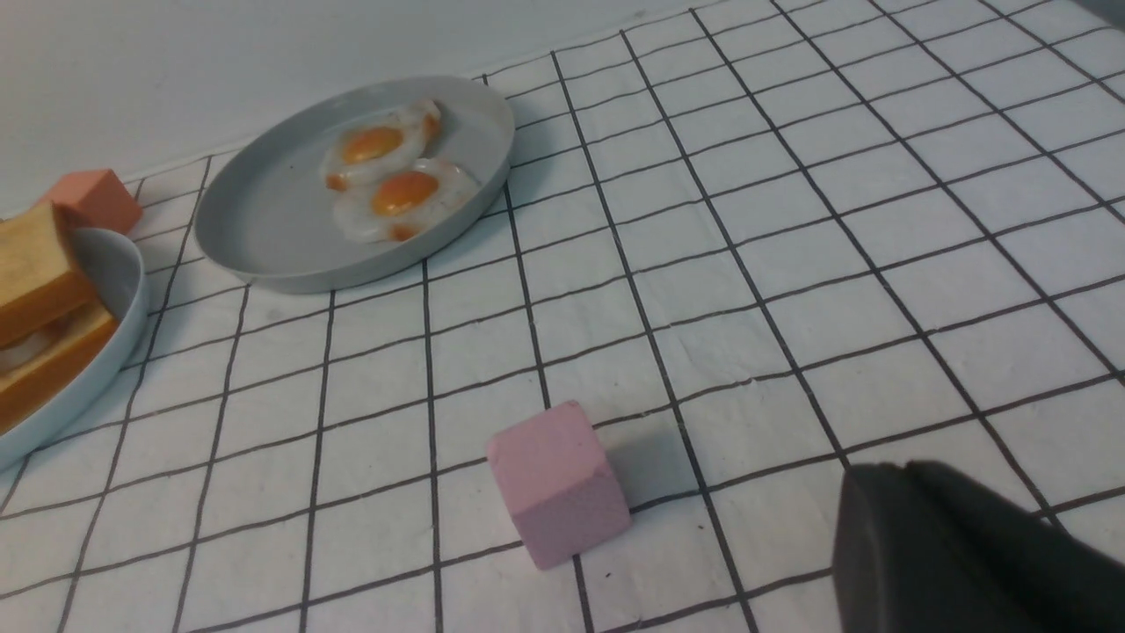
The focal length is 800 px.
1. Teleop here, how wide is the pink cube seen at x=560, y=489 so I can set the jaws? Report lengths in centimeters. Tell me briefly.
That'd be about 3.3 centimeters.
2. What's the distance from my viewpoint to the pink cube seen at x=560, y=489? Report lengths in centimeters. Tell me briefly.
Estimated at 24.2 centimeters.
